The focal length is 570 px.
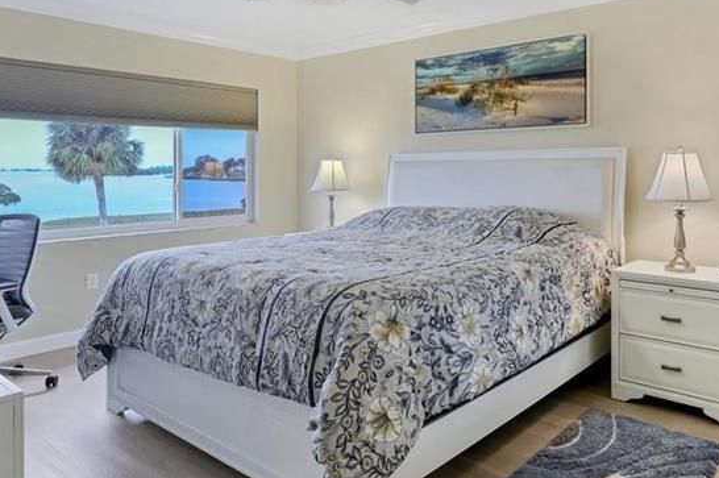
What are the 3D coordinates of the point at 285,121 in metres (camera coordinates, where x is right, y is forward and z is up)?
(-0.67, 5.60, 1.16)

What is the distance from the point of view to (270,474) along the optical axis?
236cm

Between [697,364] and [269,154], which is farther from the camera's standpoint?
[269,154]

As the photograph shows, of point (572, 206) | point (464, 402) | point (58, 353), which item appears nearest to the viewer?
point (464, 402)

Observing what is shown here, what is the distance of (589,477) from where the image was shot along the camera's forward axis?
2290 millimetres

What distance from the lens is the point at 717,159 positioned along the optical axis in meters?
2.86

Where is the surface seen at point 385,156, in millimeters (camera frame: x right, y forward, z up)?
(243, 4816, 721)

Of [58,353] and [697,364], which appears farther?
[58,353]

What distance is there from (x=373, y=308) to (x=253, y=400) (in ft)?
2.24

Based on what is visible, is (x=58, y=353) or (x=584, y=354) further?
(x=58, y=353)

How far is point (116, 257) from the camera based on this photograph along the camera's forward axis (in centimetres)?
477

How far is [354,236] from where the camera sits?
11.9 feet

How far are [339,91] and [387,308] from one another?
3.51m

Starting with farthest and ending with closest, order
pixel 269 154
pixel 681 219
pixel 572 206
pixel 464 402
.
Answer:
1. pixel 269 154
2. pixel 572 206
3. pixel 681 219
4. pixel 464 402

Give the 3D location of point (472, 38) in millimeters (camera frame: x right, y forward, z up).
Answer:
(850, 4031, 1514)

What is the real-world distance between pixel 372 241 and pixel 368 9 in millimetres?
1795

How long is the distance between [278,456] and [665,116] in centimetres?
269

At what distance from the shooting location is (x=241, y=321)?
2.36 meters

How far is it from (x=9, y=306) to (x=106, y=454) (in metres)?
1.21

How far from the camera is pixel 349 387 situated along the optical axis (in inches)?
74.8

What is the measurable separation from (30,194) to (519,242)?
3471 mm

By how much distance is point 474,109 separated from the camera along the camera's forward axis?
406 centimetres

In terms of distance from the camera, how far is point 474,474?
2440mm
